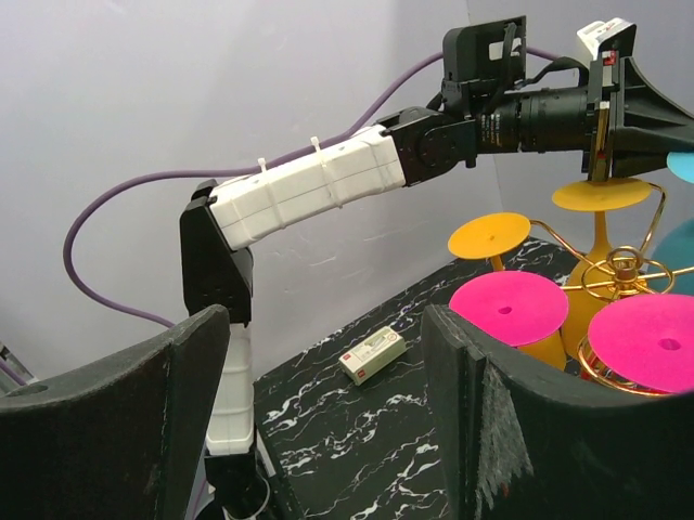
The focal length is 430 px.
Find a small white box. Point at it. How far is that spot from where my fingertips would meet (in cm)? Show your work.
Where the fingertips would meet: at (324, 312), depth ≈ 14.9 cm
Small white box: at (384, 346), depth ≈ 75.9 cm
Ahead = object depth - fingertip depth = 75.9 - 14.9 = 61.0 cm
Right of the fingertips ≈ 7.3 cm
Down from the fingertips ≈ 12.9 cm
Total distance = √(ahead² + right² + down²) = √(61.0² + 7.3² + 12.9²) = 62.8 cm
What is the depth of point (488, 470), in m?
0.086
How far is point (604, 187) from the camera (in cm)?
37.3
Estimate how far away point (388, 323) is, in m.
0.870
